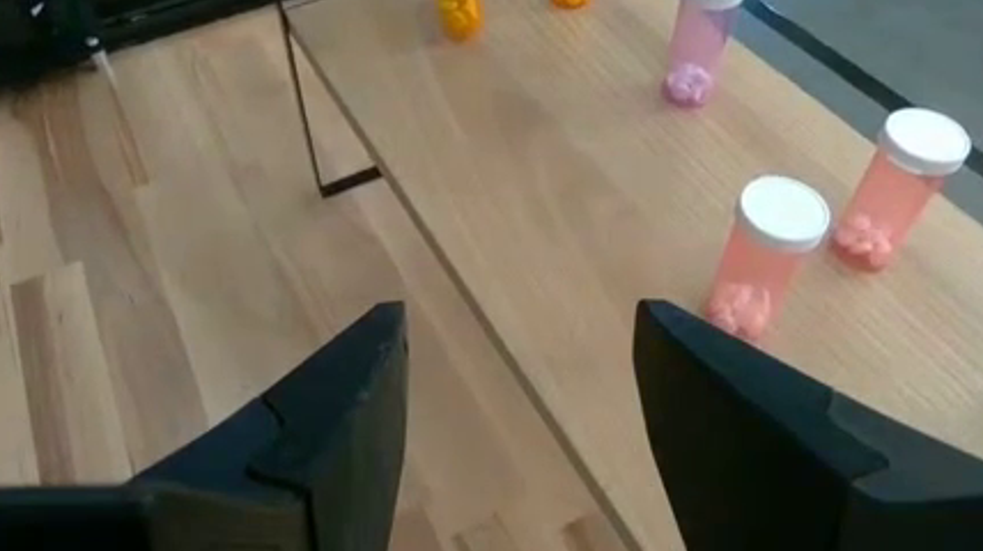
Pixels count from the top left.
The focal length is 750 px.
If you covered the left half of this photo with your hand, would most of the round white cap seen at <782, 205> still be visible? Yes.
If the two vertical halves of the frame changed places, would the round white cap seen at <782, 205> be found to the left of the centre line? Yes.
